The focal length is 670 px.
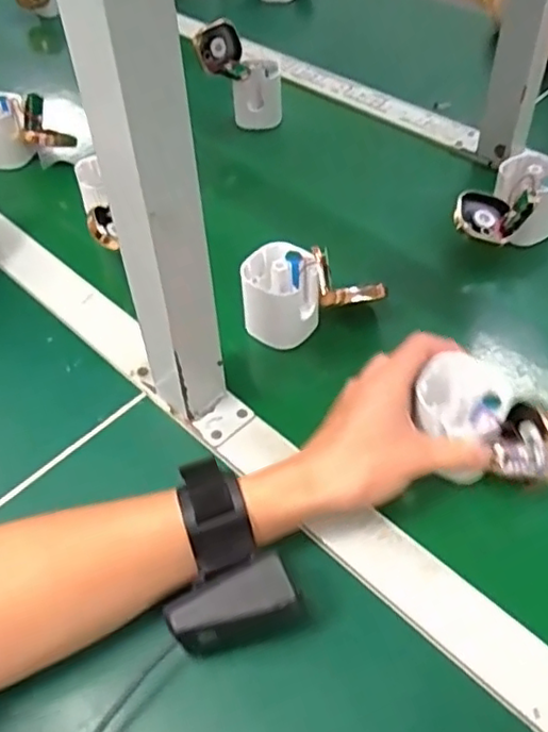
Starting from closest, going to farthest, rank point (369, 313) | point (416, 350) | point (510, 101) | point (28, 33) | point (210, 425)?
point (416, 350) < point (210, 425) < point (369, 313) < point (510, 101) < point (28, 33)

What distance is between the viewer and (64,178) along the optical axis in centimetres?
76.4

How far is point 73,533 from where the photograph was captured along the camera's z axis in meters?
0.371

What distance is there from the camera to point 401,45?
1.103m

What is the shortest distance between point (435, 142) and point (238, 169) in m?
0.232

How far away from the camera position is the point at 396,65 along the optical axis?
1.125 m

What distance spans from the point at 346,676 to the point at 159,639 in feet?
0.346

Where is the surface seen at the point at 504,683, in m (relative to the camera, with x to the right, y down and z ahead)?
(0.124, 0.169, 0.373)

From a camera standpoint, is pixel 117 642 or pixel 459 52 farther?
pixel 459 52

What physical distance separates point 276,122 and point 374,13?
1.479 feet

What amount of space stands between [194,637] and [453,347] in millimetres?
239

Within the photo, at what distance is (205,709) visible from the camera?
380mm

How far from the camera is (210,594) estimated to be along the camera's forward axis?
36.4cm

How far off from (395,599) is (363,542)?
37mm

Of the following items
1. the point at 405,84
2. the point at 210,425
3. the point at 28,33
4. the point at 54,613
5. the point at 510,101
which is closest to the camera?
the point at 54,613

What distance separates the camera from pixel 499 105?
2.136 feet

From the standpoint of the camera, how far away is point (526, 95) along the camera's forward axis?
0.631 meters

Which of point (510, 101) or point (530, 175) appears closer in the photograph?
point (530, 175)

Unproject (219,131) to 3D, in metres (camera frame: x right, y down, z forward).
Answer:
(-0.065, -0.284, 0.784)

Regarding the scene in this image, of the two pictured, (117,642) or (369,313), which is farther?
(369,313)

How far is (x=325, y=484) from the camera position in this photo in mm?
391

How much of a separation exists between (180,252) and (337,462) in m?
0.152

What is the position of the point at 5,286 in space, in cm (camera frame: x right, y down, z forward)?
(-23.4, -7.0, 58.3)
